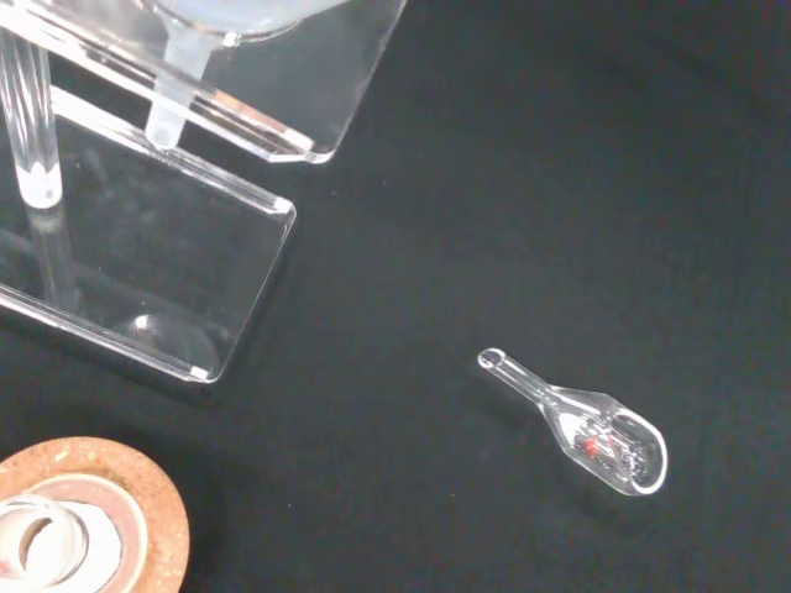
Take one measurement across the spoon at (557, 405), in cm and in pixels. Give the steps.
Physical size ≈ 11.0 cm
Opposite edges: (478, 353), (666, 478)
Size in pixels = √((666 - 478)² + (478 - 353)²) = 226 px
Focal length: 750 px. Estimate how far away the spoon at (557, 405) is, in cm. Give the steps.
Distance from the camera = focal length × physical size / size in pixels = 750 × 11.0 / 226 = 36.5 cm
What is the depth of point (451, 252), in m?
0.391
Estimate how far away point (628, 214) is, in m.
0.441
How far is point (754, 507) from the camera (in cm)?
40.6
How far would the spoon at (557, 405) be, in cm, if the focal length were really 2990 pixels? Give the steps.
Distance from the camera = focal length × physical size / size in pixels = 2990 × 11.0 / 226 = 145.5 cm
